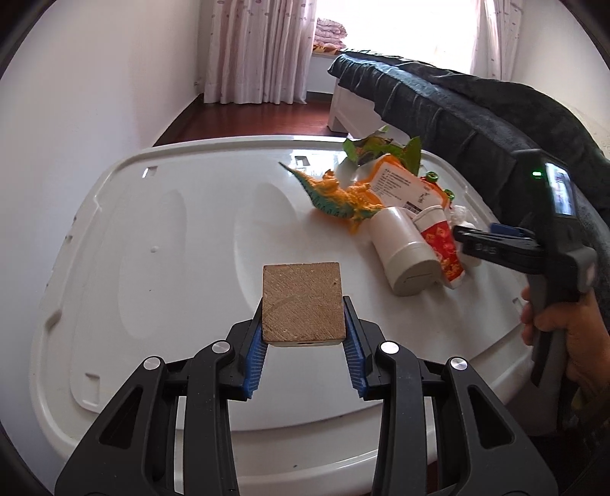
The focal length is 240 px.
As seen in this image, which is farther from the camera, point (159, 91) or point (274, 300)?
point (159, 91)

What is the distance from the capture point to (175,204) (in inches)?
9.26

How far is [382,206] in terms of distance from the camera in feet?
0.797

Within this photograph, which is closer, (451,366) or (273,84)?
(451,366)

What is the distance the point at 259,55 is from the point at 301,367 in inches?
72.97

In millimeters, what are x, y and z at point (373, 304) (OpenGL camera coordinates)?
(56, -48, -189)

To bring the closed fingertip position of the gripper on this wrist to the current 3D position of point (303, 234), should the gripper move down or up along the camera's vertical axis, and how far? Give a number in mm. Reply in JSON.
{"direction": "up", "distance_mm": 48}

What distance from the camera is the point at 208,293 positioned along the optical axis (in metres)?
0.176

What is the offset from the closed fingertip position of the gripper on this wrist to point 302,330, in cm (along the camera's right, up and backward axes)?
(-0.1, 0.2, 4.0)

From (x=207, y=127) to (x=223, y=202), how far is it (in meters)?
1.309

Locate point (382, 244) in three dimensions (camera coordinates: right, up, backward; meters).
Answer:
(0.069, 0.003, -0.208)

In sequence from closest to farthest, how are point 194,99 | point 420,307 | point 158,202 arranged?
point 420,307 → point 158,202 → point 194,99

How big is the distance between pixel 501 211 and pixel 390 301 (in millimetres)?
322

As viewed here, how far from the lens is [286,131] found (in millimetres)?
1256

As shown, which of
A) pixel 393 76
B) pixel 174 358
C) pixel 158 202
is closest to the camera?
pixel 174 358

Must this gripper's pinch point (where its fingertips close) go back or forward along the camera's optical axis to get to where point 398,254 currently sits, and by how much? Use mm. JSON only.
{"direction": "forward", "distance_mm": 55}

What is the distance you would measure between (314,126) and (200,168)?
4.134 ft

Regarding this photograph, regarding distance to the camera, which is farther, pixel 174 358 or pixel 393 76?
pixel 393 76

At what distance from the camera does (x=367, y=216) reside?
0.784 feet

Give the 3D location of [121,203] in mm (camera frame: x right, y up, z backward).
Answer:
(-236, 57, -225)

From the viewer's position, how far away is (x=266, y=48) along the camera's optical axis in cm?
121.7

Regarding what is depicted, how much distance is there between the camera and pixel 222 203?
0.244 m

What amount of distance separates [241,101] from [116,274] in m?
1.782

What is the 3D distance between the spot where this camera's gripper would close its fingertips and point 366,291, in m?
0.084

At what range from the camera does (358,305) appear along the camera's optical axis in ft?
0.614

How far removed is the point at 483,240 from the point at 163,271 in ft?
0.940

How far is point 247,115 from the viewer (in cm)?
139.7
